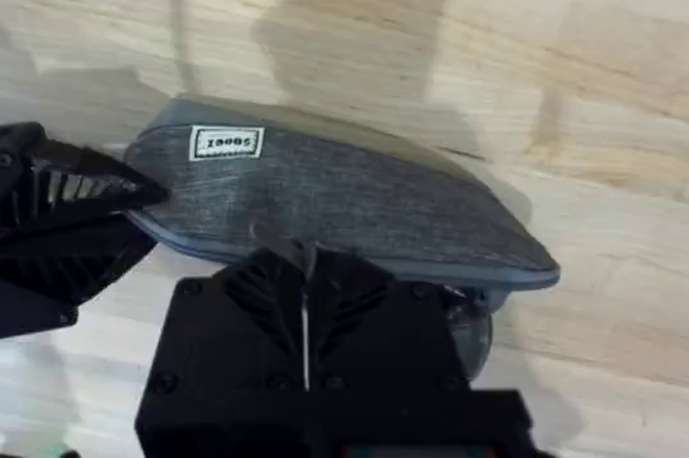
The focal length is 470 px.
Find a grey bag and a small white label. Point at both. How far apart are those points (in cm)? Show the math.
Grey bag: pixel (250, 173), depth ≈ 23.4 cm
Small white label: pixel (218, 143), depth ≈ 23.9 cm
Offset across the image ≈ 2.3 cm
Depth offset = 23.9 − 23.4 = 0.5 cm
Total distance = √(offset across the image² + depth offset²) = √(2.3² + 0.5²) = 2.4 cm
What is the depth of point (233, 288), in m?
0.142
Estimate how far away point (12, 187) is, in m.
0.180
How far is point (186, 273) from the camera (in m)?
0.330
